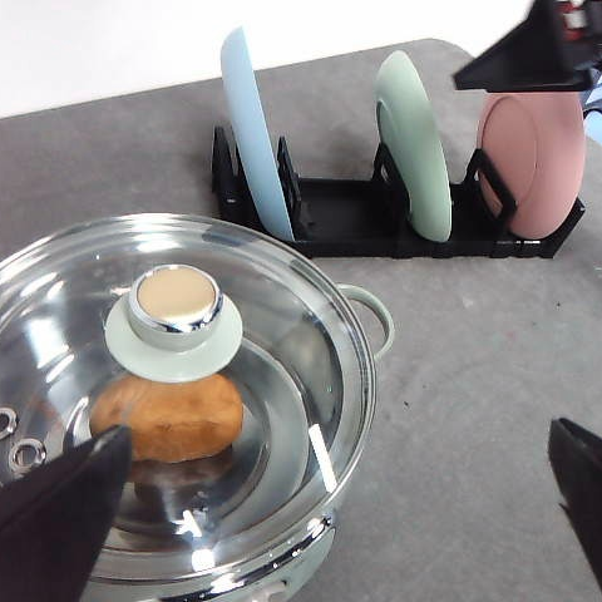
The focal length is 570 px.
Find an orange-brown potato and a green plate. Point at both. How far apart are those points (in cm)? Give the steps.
Orange-brown potato: at (171, 420), depth ≈ 35.4 cm
Green plate: at (414, 143), depth ≈ 53.5 cm
Difference across the image ≈ 28.0 cm
Depth difference = 53.5 − 35.4 = 18.1 cm
Total distance = √(difference across the image² + depth difference²) = √(28.0² + 18.1²) = 33.3 cm
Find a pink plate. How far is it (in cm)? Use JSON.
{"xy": [532, 164], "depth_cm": 58.7}
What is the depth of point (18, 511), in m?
0.077
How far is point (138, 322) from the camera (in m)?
0.287
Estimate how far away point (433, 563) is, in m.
0.428
